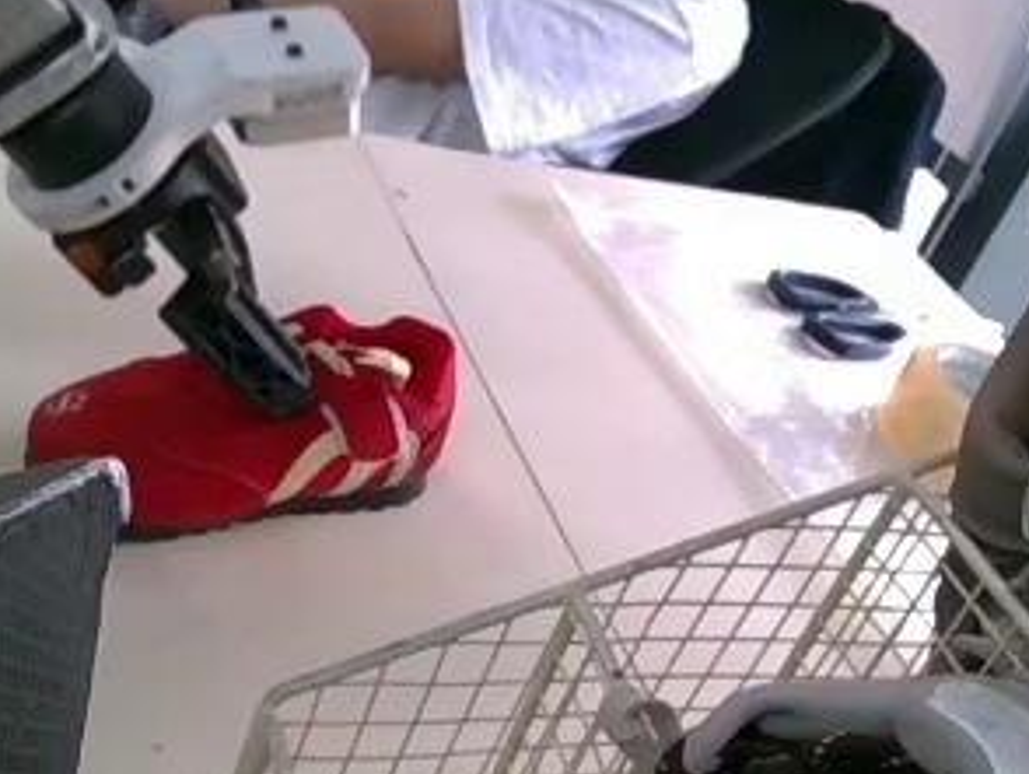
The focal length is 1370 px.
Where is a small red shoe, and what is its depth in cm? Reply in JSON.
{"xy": [211, 460], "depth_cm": 46.6}
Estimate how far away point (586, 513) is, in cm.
57.4
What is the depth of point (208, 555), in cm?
48.3
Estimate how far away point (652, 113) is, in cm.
105.1
